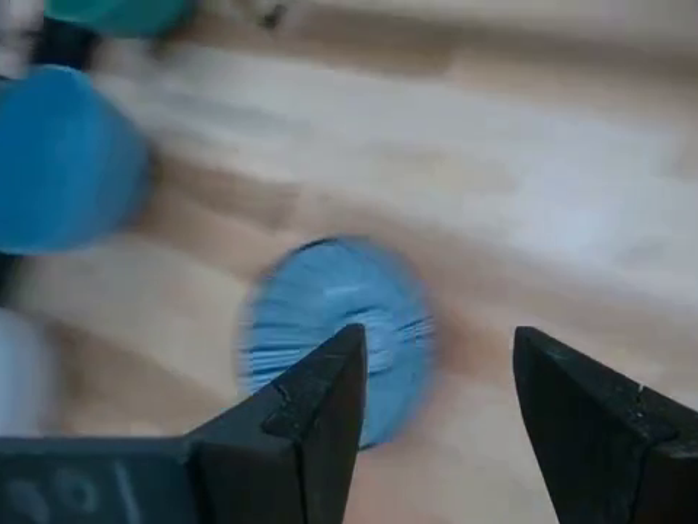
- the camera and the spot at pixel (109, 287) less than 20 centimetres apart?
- no
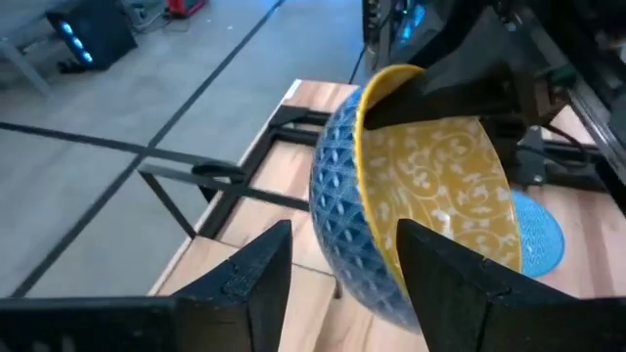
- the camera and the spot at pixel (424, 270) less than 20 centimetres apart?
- yes
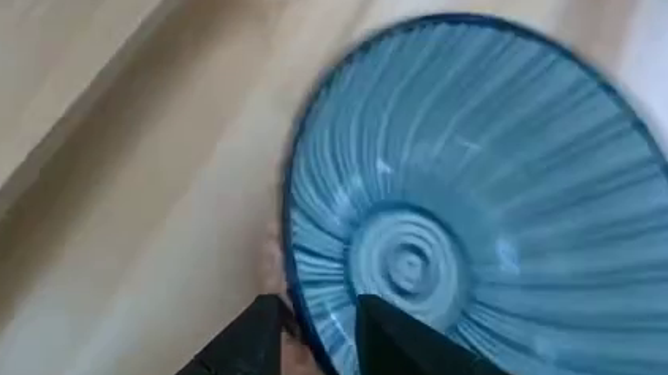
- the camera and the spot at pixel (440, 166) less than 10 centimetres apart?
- no
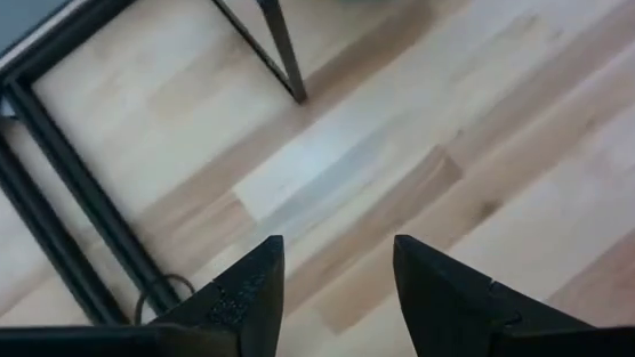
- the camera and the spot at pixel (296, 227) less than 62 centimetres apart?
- yes
